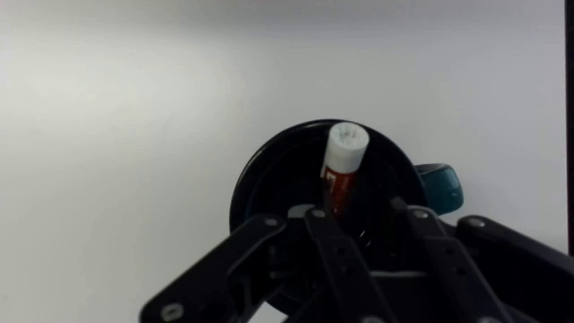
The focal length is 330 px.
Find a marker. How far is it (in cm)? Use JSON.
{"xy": [343, 154], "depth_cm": 14.8}
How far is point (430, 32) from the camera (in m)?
0.26
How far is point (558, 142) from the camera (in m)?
0.25
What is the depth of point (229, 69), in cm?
26.1
